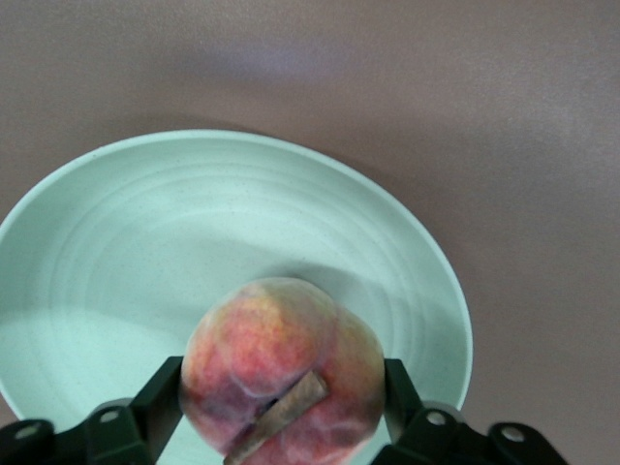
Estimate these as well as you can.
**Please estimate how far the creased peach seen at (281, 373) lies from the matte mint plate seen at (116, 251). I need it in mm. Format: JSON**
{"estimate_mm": 104}

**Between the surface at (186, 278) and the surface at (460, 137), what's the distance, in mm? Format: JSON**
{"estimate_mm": 139}

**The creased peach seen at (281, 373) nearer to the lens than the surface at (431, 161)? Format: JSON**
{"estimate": true}

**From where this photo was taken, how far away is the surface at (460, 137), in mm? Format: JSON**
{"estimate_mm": 157}

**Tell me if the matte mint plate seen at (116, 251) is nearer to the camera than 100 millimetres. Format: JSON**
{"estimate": false}

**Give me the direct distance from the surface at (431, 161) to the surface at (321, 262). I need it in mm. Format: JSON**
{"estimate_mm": 66}

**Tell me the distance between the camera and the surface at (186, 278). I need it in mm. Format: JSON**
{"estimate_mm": 179}

